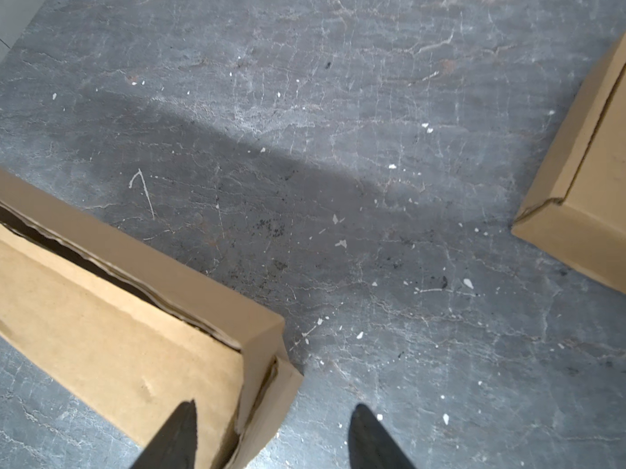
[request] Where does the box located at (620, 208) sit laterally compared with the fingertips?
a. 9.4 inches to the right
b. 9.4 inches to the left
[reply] a
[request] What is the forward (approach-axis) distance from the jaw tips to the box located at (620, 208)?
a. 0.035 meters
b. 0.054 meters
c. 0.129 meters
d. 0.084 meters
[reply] c
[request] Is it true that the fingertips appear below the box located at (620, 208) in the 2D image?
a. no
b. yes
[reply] b
